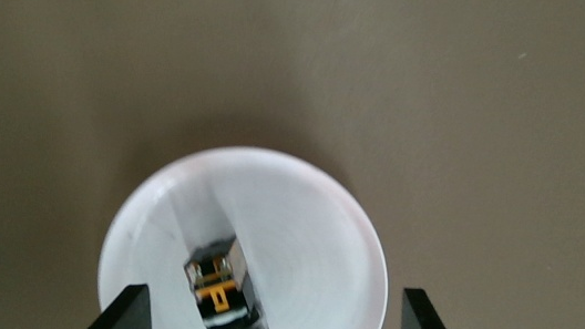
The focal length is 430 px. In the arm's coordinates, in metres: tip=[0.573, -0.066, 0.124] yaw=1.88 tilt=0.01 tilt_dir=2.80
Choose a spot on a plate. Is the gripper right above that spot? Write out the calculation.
Plate: pixel (309, 240)
Going straight down, the gripper lands at: (288, 216)
Error right in the picture ≈ 0.013 m
Error up in the picture ≈ -0.017 m
Picture right, in the arm's axes = (cos(yaw), sin(yaw)) = (cos(1.88), sin(1.88)) = (-0.304, 0.953)
Picture up, in the arm's axes = (-sin(yaw), cos(yaw)) = (-0.953, -0.304)
Move = error right × picture right + error up × picture up = 0.013 × (-0.304, 0.953) + (-0.017) × (-0.953, -0.304) = (0.012, 0.018) m
Goal = tip + move = (0.573, -0.066) + (0.012, 0.018) = (0.585, -0.048) m
Length of the move = √(0.012² + 0.018²) = 0.022 m
Lined up (within 0.02 m)? 0.022 ≥ 0.02, so no
